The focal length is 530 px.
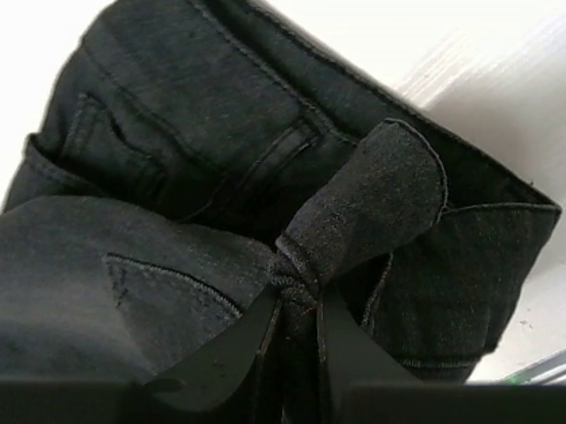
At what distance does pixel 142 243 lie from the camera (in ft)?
0.724

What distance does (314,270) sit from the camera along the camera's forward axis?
132 mm

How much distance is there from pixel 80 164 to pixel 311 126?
11.4cm

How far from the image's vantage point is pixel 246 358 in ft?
0.293

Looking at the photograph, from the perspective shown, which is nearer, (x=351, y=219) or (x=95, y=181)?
(x=351, y=219)

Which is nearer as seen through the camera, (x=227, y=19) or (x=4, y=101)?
(x=227, y=19)

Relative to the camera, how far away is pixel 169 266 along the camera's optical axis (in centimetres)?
20.5

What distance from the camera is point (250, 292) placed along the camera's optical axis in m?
0.176

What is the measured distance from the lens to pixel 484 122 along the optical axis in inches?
8.30

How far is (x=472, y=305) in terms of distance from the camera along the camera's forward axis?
184 mm

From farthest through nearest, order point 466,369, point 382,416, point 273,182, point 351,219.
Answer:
1. point 273,182
2. point 466,369
3. point 351,219
4. point 382,416

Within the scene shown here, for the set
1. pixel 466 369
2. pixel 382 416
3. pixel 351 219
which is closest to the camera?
pixel 382 416

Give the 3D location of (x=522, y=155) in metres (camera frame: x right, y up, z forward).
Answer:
(0.098, 0.023, 0.213)

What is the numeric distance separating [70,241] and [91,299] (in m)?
0.028

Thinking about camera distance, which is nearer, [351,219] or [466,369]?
[351,219]

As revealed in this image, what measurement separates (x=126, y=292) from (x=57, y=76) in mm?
102

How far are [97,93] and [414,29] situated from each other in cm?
13.7

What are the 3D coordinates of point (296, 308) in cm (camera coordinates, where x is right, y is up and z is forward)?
(0.3, -2.4, 13.0)

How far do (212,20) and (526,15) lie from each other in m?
0.118

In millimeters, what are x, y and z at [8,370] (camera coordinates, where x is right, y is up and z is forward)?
(-137, -80, 278)

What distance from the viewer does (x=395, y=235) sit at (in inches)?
6.01

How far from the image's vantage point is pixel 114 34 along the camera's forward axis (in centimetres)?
22.7

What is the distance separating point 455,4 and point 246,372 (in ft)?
0.542
